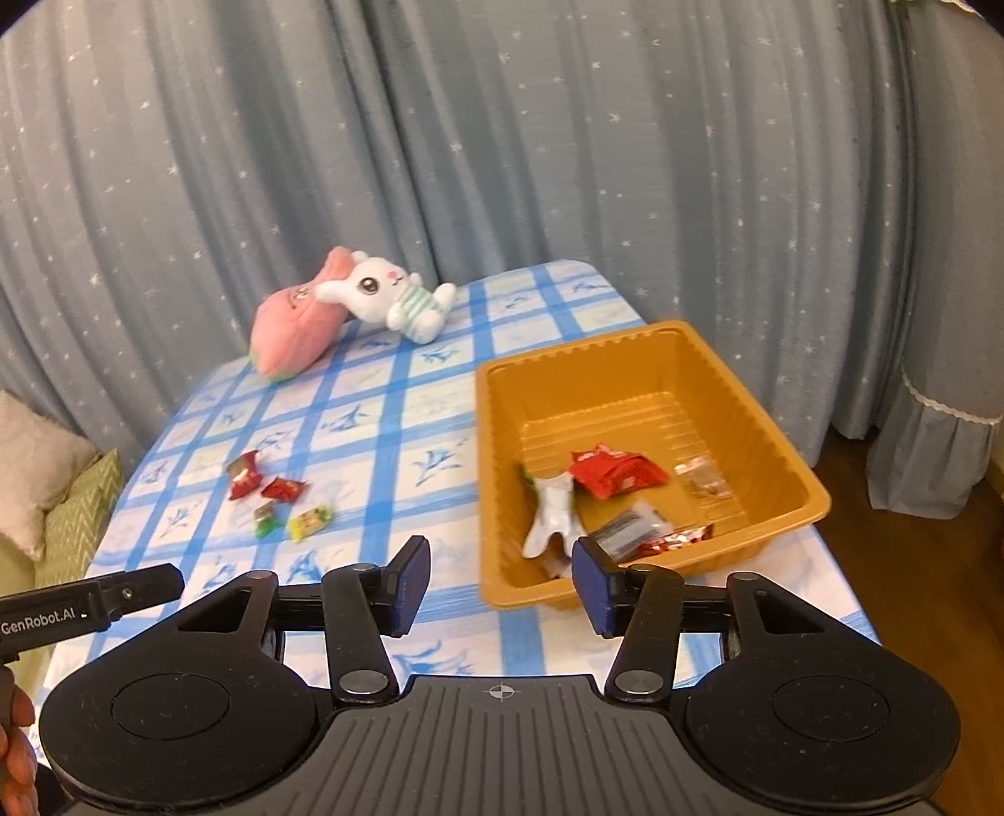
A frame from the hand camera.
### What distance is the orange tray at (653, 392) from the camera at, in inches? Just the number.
18.0

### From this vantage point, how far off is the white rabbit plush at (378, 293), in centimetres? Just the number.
61.4

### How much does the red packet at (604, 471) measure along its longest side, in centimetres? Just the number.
6.0

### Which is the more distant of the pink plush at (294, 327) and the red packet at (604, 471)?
pink plush

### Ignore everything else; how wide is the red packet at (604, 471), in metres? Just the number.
0.034

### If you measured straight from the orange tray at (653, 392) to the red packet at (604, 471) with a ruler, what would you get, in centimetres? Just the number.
14.7

